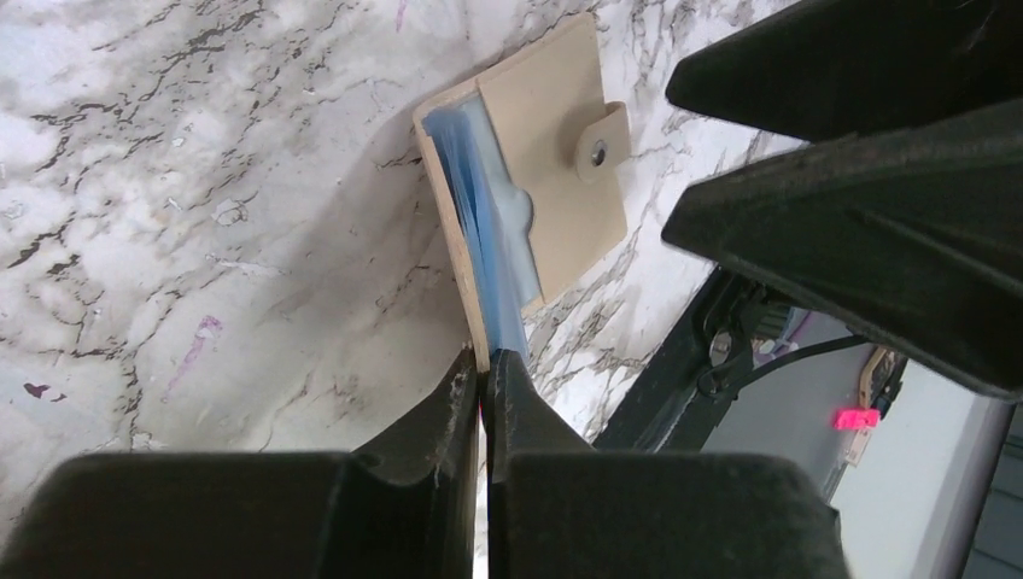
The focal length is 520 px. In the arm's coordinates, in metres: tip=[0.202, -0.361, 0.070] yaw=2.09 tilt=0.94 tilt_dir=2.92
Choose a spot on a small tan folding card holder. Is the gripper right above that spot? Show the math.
Small tan folding card holder: pixel (559, 129)
Going straight down, the gripper lands at: (390, 322)
Gap right in the image ≈ 0.069 m
Gap up in the image ≈ 0.069 m
Image right, in the arm's axes = (cos(yaw), sin(yaw)) = (cos(2.09), sin(2.09)) = (-0.496, 0.868)
Image up, in the arm's axes = (-sin(yaw), cos(yaw)) = (-0.868, -0.496)
Move = gap right · image right + gap up · image up = 0.069 · (-0.496, 0.868) + 0.069 · (-0.868, -0.496) = (-0.094, 0.026) m
New position = tip + move = (0.202, -0.361) + (-0.094, 0.026) = (0.108, -0.335) m
Length of the move = √((-0.094)² + 0.026²) = 0.098 m
Lined up (within 0.02 m)? 0.098 ≥ 0.02, so no
